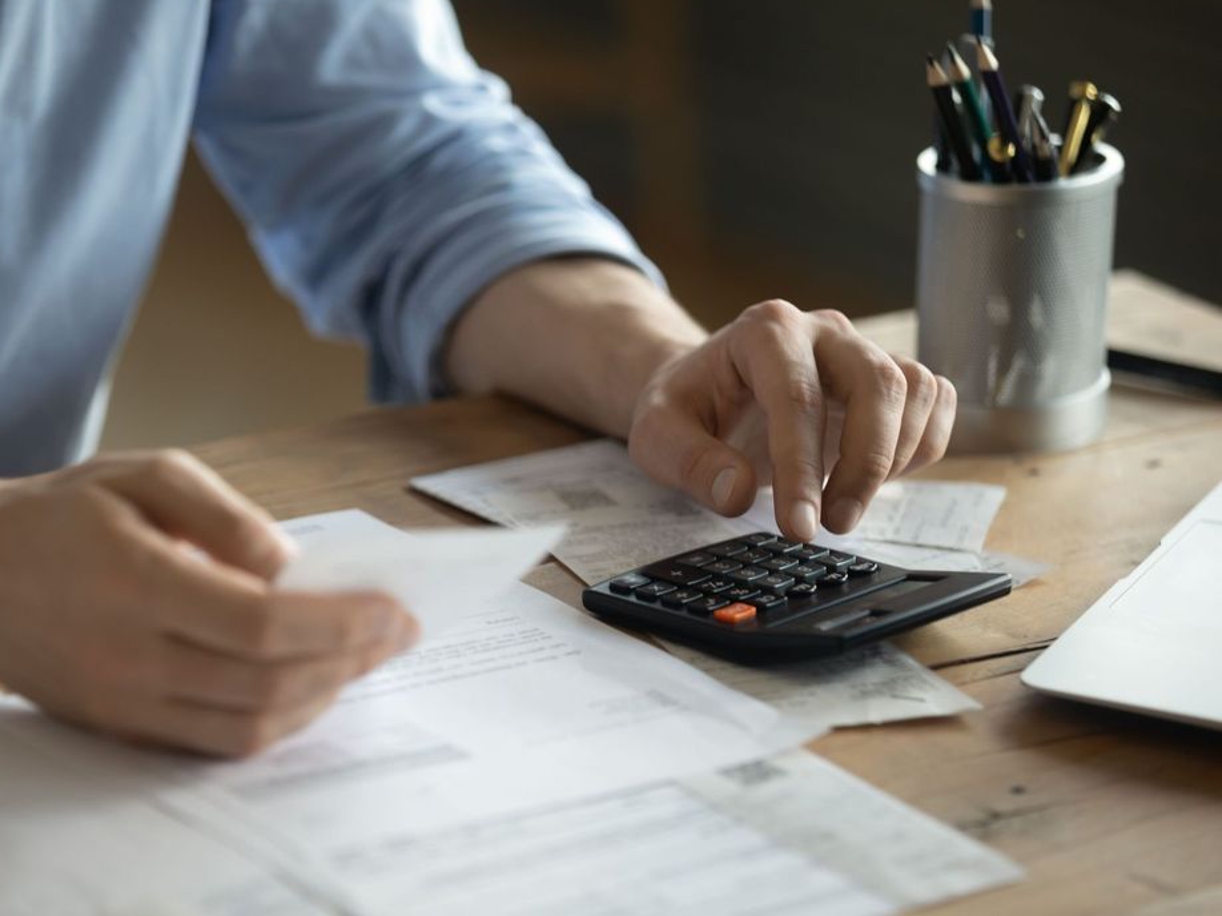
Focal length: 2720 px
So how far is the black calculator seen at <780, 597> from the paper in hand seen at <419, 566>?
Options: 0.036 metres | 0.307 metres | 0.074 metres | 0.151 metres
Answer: 0.151 metres
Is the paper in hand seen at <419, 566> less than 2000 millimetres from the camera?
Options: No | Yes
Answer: Yes
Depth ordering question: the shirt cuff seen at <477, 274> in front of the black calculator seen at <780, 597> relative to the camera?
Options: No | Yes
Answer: No
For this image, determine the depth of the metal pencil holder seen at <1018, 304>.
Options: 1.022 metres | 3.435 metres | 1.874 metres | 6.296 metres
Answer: 1.022 metres
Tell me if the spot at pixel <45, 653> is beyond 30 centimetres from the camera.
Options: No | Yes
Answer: Yes
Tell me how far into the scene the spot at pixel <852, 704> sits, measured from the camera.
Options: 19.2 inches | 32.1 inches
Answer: 32.1 inches
